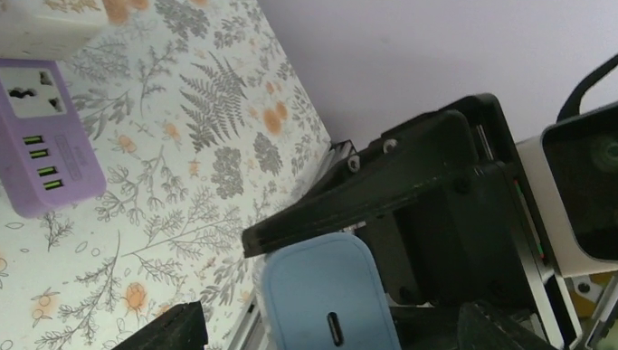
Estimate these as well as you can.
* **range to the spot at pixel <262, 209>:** 0.496 m
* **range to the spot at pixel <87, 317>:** 0.285 m
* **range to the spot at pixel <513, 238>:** 0.128 m
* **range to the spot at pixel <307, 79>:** 0.734 m
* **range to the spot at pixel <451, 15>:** 0.615 m
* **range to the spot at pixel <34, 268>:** 0.266 m
